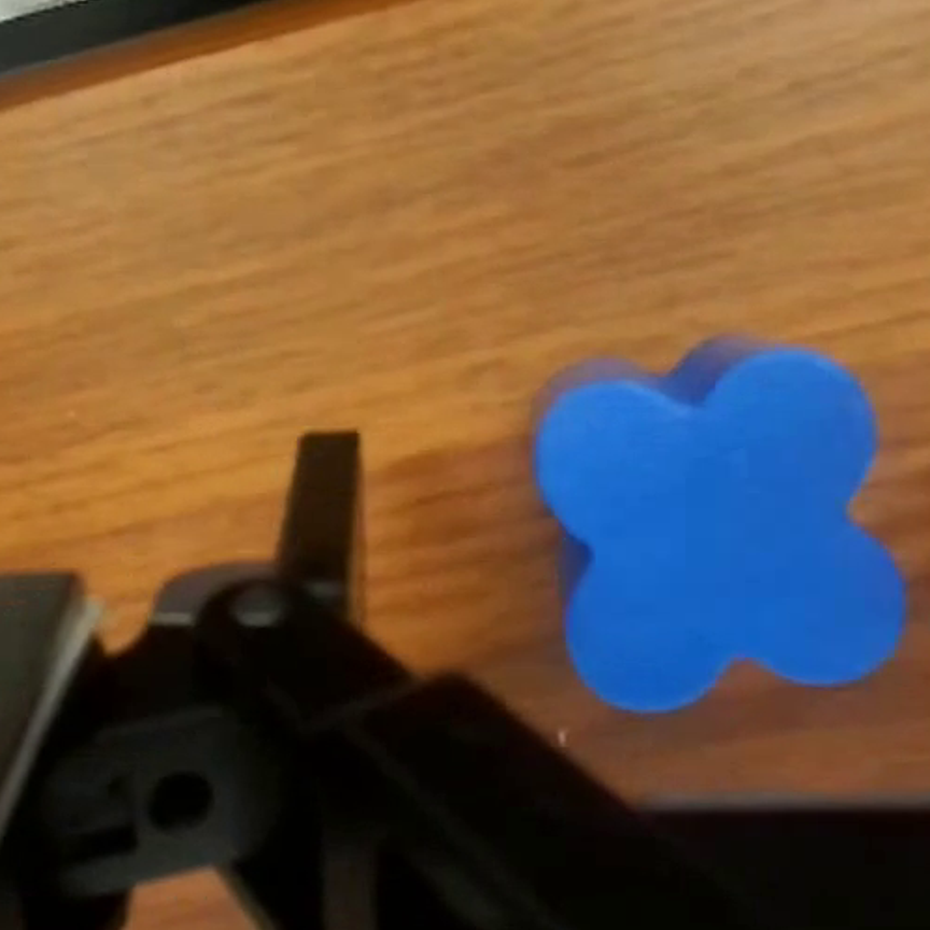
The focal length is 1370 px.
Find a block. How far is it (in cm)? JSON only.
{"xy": [721, 529], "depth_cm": 14.7}
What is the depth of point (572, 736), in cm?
18.6
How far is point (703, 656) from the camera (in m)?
0.150
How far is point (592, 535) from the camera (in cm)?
14.8
